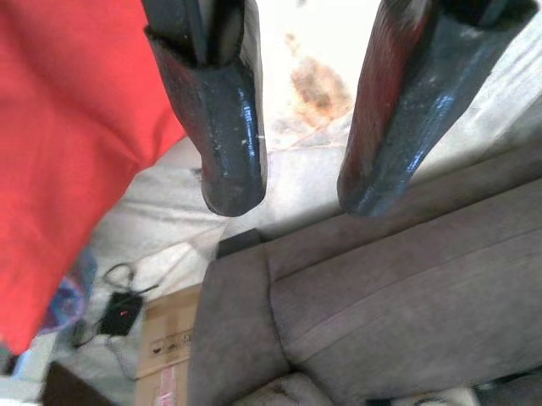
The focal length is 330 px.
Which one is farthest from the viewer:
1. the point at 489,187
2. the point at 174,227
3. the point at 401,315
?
the point at 174,227

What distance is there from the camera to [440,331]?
63.4 centimetres

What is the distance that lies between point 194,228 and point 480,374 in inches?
31.05

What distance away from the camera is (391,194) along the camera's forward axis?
8.3 centimetres

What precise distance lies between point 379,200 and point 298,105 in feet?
2.25

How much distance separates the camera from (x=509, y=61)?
74.7 cm

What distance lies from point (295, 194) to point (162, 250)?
0.42 metres

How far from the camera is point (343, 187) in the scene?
96mm

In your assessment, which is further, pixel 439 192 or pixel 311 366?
pixel 439 192

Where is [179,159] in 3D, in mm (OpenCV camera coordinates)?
(-215, -111, 770)

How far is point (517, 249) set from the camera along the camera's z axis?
0.62m

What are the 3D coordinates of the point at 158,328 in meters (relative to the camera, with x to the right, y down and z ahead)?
(-0.360, 0.383, 1.043)

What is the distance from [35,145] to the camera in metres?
0.38

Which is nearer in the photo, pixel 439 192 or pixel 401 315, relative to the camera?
pixel 401 315

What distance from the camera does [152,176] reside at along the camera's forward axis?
80.4cm

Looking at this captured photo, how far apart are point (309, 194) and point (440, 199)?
1.072 ft

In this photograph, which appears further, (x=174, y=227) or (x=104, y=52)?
(x=174, y=227)

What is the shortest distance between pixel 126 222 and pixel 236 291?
35.0cm

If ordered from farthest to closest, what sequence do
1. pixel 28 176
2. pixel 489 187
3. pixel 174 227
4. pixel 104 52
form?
1. pixel 174 227
2. pixel 489 187
3. pixel 104 52
4. pixel 28 176

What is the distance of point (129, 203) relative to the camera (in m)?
0.85

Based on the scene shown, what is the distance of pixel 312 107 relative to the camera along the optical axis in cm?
74.5

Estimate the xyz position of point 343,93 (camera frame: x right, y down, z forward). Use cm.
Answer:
(15.5, -25.2, 73.2)

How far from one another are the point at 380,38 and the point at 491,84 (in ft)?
2.98
